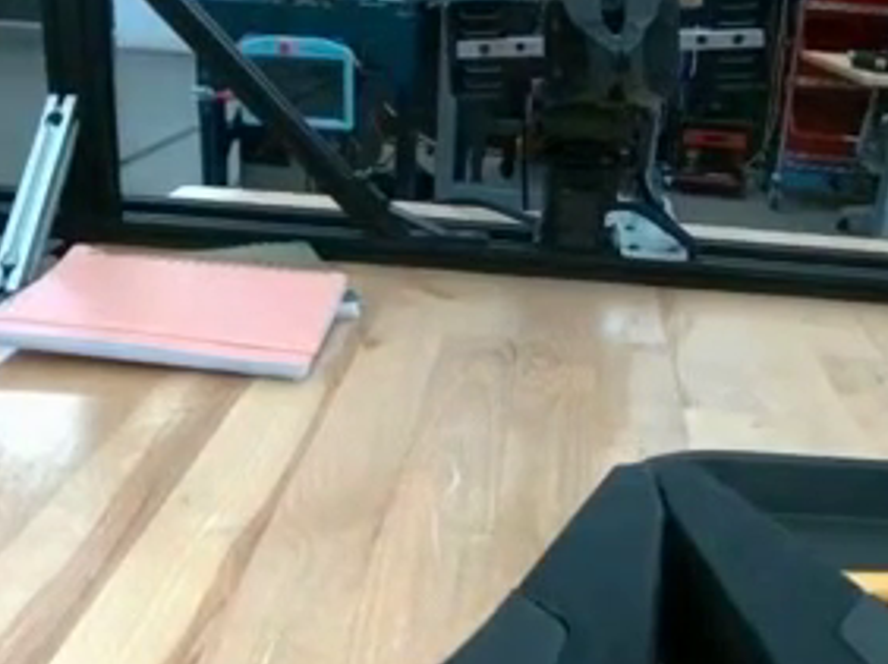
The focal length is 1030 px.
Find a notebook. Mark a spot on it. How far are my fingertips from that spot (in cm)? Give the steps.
Where the fingertips would meet: pixel (654, 505), depth ≈ 10.9 cm
Notebook: pixel (206, 313), depth ≈ 59.4 cm
Forward = object depth - fingertip depth = 59.4 - 10.9 = 48.5 cm
Right of the fingertips ≈ -21.3 cm
Down from the fingertips ≈ -2.9 cm
Total distance = sqrt(forward^2 + right^2 + down^2) = sqrt(48.5^2 + (-21.3)^2 + (-2.9)^2) = 53.1 cm
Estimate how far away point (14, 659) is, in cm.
33.3
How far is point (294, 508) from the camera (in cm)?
43.1
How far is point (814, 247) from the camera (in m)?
0.830
